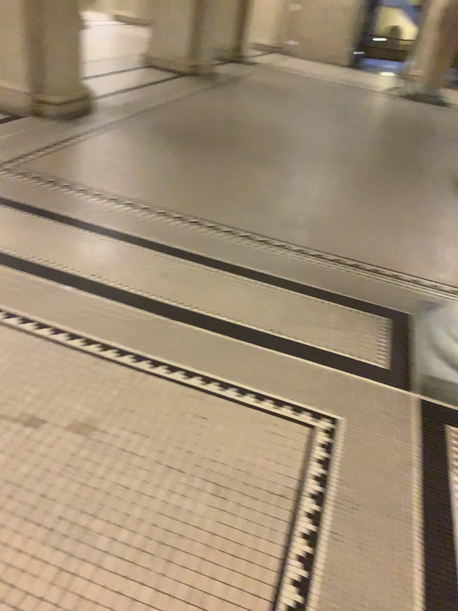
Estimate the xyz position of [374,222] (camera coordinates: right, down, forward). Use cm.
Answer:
(117, -62, 407)

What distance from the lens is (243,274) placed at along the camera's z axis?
297 centimetres

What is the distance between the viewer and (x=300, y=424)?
2000 millimetres

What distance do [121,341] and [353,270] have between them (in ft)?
5.41

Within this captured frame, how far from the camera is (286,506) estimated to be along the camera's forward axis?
65.9 inches

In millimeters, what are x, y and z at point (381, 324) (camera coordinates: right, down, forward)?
(829, 139, 2738)

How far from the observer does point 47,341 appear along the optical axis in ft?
7.23

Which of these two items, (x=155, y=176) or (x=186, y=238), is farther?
(x=155, y=176)

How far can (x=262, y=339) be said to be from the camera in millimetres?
2441

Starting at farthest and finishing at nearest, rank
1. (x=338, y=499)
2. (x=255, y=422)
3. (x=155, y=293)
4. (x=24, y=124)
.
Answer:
(x=24, y=124), (x=155, y=293), (x=255, y=422), (x=338, y=499)

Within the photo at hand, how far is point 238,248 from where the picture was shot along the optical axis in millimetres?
3260

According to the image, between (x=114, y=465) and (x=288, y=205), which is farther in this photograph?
(x=288, y=205)

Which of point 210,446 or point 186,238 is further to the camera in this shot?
point 186,238

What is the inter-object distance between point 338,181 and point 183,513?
152 inches

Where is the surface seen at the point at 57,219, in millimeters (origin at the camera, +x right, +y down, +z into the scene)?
(-1090, -506, 3236)

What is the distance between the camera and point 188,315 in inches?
99.4

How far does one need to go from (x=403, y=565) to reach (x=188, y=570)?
66 cm

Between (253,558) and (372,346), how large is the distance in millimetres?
1336

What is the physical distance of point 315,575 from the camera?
4.85ft

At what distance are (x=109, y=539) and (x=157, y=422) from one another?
491 millimetres

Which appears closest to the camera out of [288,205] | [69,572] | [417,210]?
[69,572]

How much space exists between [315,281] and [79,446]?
5.77 ft

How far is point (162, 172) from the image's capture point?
4254 millimetres
